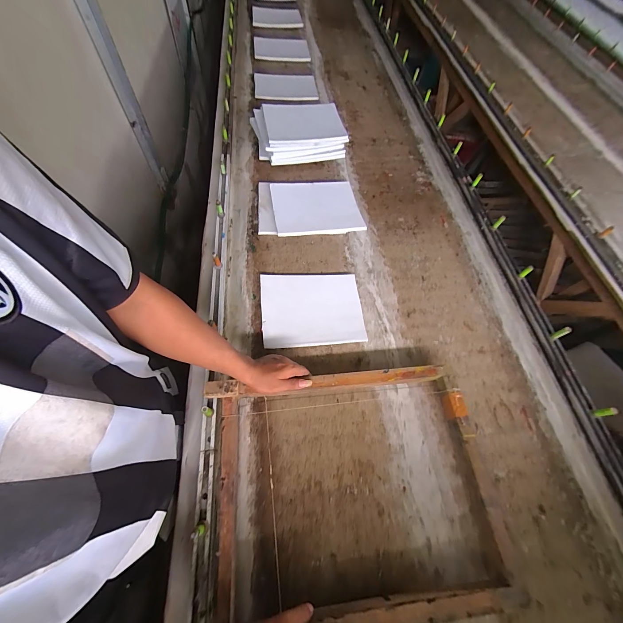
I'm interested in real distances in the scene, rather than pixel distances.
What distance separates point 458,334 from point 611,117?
4.927 ft

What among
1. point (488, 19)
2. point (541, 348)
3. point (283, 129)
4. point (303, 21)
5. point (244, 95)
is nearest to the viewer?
point (541, 348)

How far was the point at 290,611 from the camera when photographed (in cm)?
40.6

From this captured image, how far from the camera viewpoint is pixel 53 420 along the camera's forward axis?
244 millimetres

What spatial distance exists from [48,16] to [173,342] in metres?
1.026

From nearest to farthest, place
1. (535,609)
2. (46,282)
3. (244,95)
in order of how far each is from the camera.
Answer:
(46,282) < (535,609) < (244,95)

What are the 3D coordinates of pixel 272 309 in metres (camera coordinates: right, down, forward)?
(-0.098, -0.006, 0.698)

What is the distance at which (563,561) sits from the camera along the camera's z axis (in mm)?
507

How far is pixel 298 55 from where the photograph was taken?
1193 millimetres

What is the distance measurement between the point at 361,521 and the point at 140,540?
37.2 centimetres

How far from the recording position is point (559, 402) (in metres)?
0.640

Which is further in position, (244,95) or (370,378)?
(244,95)

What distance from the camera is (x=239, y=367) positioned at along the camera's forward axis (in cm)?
53.0

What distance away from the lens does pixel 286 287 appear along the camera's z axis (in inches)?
28.52

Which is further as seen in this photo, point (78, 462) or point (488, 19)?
point (488, 19)

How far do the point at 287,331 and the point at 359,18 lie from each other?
169.8cm

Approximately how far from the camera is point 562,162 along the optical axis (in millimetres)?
1018

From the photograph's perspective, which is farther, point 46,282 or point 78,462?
point 78,462

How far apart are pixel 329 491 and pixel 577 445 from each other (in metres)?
0.547

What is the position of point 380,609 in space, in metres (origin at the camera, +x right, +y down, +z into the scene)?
(0.106, 0.460, 0.425)

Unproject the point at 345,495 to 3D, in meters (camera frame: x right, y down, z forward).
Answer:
(0.066, 0.361, 0.540)

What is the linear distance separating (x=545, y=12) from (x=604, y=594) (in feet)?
8.200

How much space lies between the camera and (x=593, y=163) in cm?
107.5
